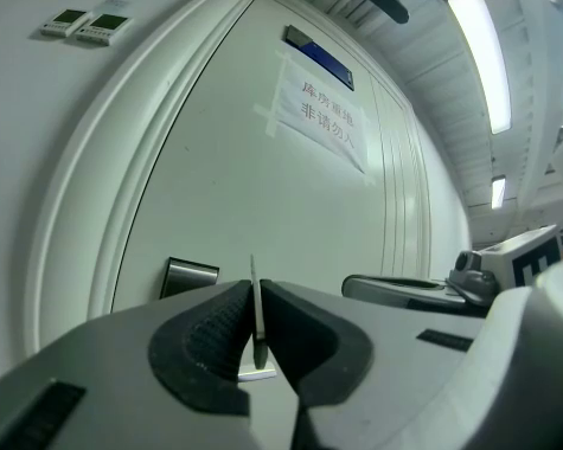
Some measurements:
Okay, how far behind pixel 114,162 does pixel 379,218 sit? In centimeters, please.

approximately 33.9 cm

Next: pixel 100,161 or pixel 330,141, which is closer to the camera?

pixel 100,161

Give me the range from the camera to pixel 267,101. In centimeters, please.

approximately 29.8 cm

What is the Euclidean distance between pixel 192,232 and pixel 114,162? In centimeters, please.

approximately 13.8 cm

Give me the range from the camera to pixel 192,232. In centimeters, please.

approximately 22.4 cm

